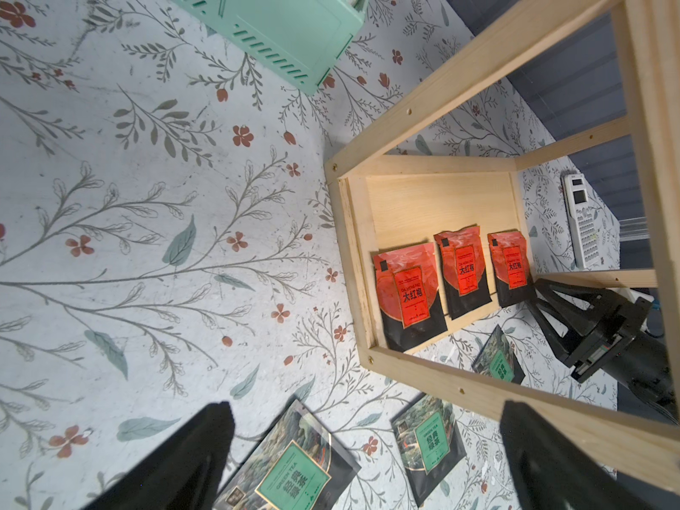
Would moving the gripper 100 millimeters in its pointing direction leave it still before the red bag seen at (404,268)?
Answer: yes
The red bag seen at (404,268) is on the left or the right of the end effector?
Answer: Right, no doubt.
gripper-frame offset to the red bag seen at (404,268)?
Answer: Go 40 millimeters to the right, 48 millimeters down and 179 millimeters forward.
